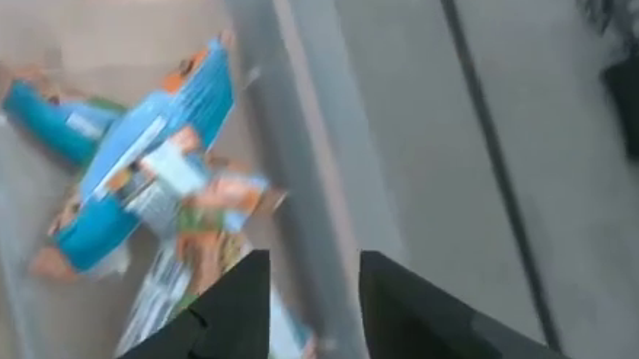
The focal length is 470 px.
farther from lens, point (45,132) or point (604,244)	point (604,244)
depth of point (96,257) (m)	0.17
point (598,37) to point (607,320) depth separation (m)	0.44
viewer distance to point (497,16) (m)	1.99
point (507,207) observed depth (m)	1.77
